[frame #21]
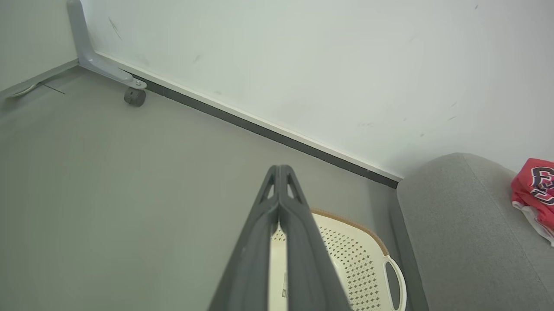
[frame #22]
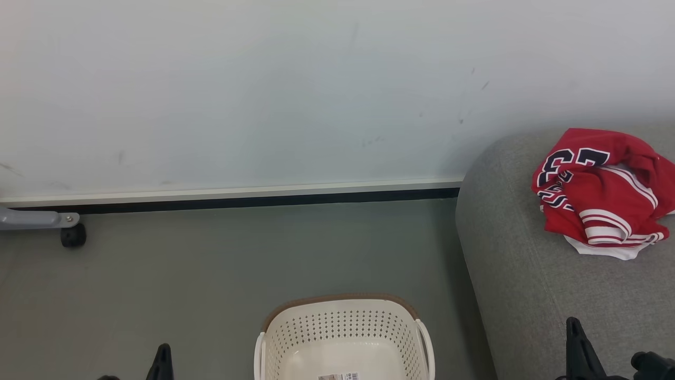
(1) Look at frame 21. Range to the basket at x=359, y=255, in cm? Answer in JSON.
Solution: {"estimate_cm": 51.7}
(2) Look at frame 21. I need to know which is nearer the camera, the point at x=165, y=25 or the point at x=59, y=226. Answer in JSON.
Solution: {"estimate": "point at x=59, y=226"}
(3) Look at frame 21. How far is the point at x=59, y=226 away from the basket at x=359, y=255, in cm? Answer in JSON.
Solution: {"estimate_cm": 66.2}
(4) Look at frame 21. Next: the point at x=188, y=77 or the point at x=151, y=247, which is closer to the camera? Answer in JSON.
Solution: {"estimate": "point at x=151, y=247"}
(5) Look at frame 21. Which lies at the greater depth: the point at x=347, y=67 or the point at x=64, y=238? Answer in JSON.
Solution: {"estimate": "point at x=347, y=67"}
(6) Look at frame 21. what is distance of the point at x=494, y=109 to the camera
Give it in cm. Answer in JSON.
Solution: {"estimate_cm": 59.3}
